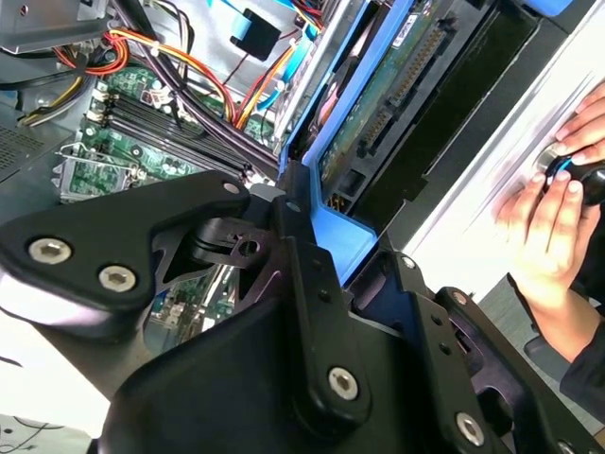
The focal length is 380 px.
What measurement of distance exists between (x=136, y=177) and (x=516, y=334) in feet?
6.357

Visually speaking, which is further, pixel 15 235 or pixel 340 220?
pixel 340 220

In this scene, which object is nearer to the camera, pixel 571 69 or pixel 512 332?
pixel 571 69

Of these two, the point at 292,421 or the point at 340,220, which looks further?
the point at 340,220

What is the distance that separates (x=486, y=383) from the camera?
98 mm

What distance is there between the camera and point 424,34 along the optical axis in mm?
115

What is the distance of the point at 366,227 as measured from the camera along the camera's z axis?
13.2 cm

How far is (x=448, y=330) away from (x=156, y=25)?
1.130 ft

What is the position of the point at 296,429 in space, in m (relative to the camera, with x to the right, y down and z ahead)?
(-0.001, 0.033, 0.060)

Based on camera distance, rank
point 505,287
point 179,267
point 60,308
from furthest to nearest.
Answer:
point 505,287, point 179,267, point 60,308

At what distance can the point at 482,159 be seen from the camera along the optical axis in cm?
40.4

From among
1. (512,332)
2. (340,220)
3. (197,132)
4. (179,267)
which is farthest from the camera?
(512,332)

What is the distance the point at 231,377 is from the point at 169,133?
325mm

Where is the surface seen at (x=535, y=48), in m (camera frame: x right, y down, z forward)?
(0.116, -0.087, 0.184)

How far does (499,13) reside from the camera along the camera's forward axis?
109 mm

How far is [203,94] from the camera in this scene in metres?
0.340

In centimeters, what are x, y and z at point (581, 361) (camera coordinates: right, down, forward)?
(47.5, 23.2, 62.7)

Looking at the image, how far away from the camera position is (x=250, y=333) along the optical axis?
7.3cm

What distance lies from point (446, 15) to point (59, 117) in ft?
1.193

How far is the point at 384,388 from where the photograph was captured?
0.076 meters

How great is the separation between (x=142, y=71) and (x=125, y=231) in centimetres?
29.9

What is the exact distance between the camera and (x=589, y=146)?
0.370 meters

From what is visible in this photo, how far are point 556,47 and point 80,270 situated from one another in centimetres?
22.4
